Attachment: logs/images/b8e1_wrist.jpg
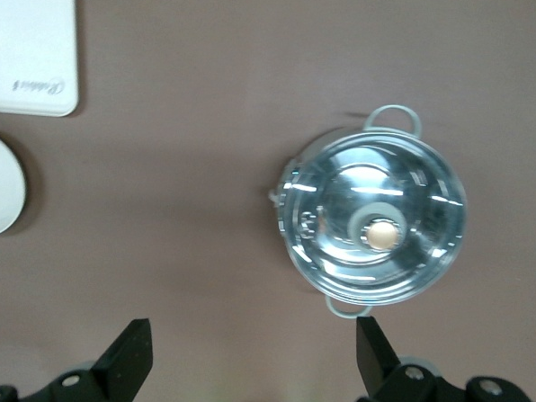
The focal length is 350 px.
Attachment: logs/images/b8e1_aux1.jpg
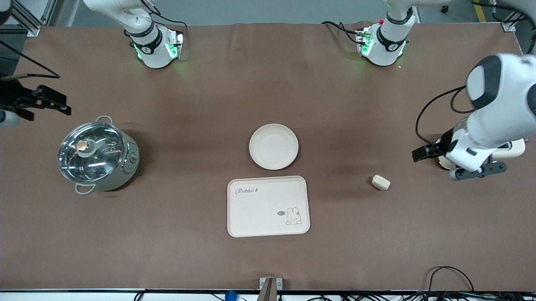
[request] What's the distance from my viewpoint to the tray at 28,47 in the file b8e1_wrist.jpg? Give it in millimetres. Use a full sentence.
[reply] The estimated depth of the tray at 28,47 in the file b8e1_wrist.jpg from the camera is 572 mm.
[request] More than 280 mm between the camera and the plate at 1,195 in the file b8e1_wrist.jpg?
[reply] Yes
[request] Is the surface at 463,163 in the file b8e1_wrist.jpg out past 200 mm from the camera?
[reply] Yes
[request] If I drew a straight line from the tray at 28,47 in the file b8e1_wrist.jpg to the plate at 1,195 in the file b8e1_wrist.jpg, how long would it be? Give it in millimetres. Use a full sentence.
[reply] In the real scene, the tray at 28,47 in the file b8e1_wrist.jpg and the plate at 1,195 in the file b8e1_wrist.jpg are separated by 261 mm, point to point.
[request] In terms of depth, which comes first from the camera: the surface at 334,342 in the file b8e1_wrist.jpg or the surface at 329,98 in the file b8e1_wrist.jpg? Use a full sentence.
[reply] Of the surface at 334,342 in the file b8e1_wrist.jpg and the surface at 329,98 in the file b8e1_wrist.jpg, the lower depth value goes to the surface at 329,98 in the file b8e1_wrist.jpg.
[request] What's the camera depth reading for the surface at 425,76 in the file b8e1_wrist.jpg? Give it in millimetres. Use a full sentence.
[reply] The camera depth at the surface at 425,76 in the file b8e1_wrist.jpg is 535 mm.
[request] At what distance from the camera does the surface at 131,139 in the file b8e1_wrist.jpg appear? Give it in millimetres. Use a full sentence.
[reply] The distance from the camera to the surface at 131,139 in the file b8e1_wrist.jpg comes out to 595 mm.
